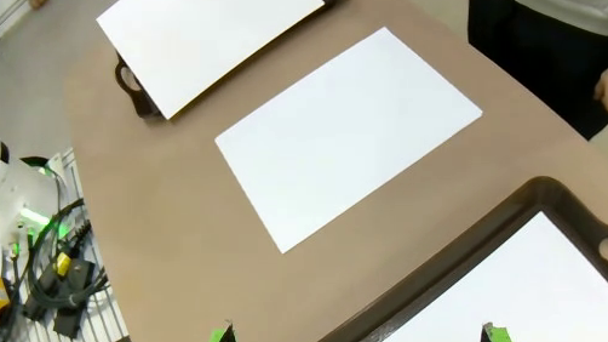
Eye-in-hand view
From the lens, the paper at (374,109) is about 554 millimeters away.
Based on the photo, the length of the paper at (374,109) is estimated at 294 millimeters.
